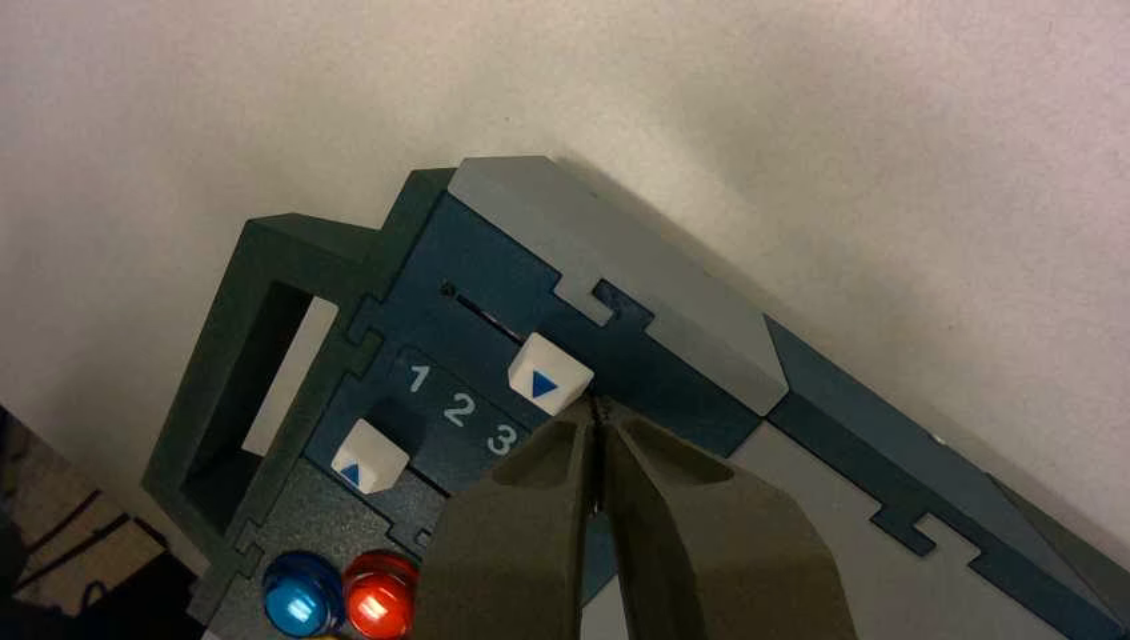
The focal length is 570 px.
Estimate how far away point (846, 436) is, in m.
0.14
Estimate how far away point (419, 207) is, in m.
0.15
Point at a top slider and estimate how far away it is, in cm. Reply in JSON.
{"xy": [552, 374], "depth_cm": 14.0}
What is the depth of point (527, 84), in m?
0.22
